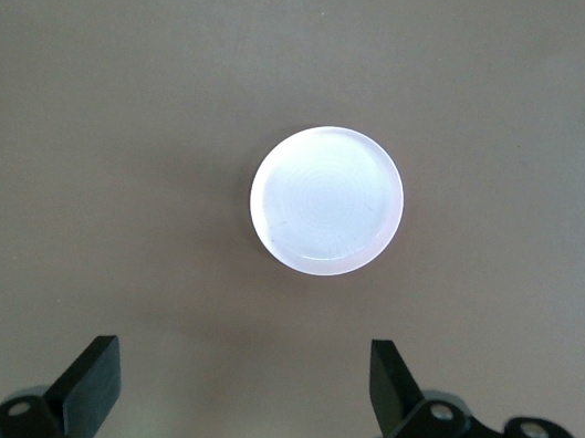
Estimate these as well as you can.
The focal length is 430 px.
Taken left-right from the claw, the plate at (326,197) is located 7.6 centimetres right.
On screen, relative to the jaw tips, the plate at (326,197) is higher.
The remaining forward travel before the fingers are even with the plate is 37.2 centimetres.
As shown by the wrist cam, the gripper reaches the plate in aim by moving up.
